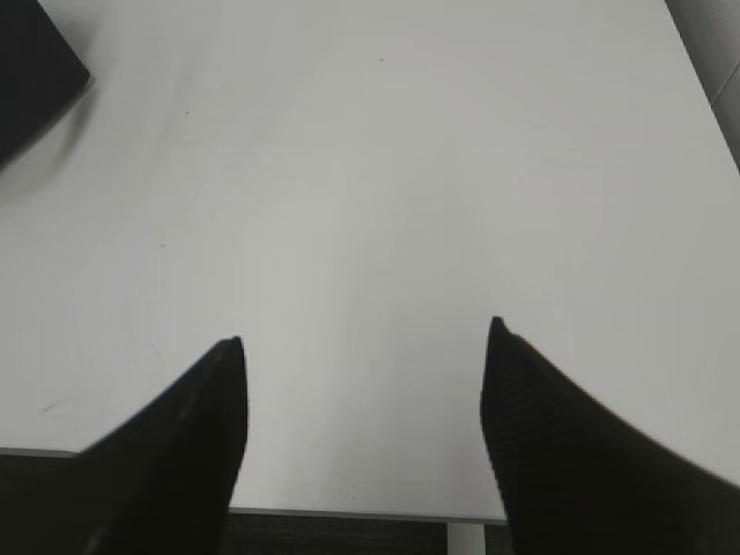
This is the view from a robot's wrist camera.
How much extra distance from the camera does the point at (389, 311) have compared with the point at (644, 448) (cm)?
Roughly 30 centimetres farther from the camera.
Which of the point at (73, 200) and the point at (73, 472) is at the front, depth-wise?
The point at (73, 472) is nearer.
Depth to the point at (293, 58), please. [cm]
52 centimetres from the camera.
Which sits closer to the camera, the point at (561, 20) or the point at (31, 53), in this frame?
The point at (31, 53) is closest.
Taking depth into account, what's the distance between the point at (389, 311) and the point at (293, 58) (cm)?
It comes to 27 centimetres.
